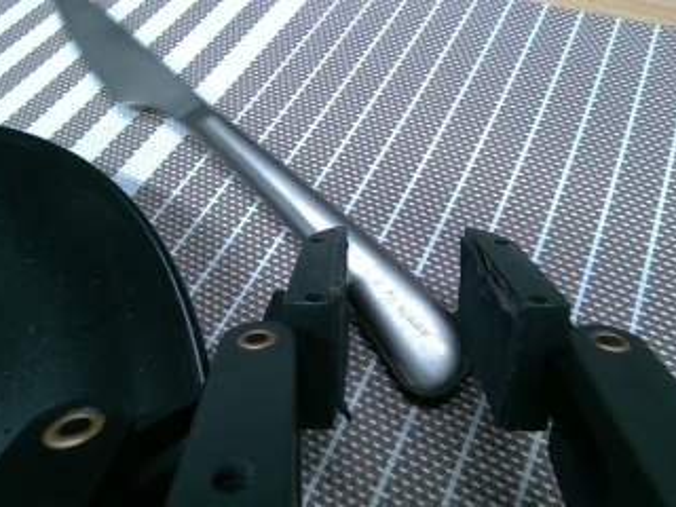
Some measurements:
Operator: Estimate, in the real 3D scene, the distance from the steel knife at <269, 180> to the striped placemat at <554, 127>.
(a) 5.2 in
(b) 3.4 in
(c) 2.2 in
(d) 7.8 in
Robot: b
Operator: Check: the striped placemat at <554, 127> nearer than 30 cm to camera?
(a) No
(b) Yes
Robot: b
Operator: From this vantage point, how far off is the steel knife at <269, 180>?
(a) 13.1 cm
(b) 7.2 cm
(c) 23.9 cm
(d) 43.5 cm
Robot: a
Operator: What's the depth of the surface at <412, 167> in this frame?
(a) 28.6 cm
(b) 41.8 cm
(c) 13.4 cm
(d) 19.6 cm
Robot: c
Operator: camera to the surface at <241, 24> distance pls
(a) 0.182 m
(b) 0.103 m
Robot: a
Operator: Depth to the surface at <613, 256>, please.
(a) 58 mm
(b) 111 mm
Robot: b
